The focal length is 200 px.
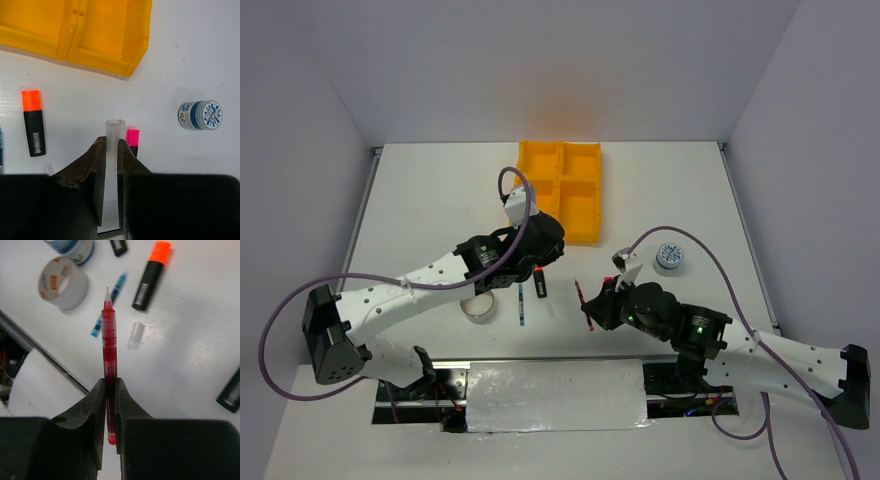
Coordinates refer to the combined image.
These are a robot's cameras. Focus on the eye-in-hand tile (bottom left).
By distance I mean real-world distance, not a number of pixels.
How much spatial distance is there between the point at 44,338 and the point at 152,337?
0.23m

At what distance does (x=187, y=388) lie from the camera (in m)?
0.25

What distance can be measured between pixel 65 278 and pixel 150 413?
0.31m

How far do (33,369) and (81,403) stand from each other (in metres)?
0.33

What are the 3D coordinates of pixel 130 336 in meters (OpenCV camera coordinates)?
(0.016, -0.036, 0.304)

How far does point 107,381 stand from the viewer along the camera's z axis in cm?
13.8

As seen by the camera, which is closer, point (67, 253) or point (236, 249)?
point (236, 249)

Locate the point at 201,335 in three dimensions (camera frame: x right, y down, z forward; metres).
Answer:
(0.106, -0.032, 0.255)

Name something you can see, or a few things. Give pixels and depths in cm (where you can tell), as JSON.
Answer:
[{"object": "grey tape ring", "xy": [63, 282]}, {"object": "teal pen", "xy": [117, 287], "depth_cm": 32.4}, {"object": "dark red pen", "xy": [110, 335], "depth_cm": 12.8}, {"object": "orange-capped highlighter", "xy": [150, 275], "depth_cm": 28.7}]

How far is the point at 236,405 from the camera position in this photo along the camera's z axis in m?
0.22

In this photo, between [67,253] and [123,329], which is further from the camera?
[67,253]

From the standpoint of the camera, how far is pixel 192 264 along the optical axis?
0.28m

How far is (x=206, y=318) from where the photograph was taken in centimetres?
25.5

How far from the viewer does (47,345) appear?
38.8cm

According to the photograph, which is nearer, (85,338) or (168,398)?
(168,398)

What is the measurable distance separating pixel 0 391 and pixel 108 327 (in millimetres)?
418

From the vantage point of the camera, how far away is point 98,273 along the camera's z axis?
0.35 metres

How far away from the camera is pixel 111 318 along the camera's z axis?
125 millimetres
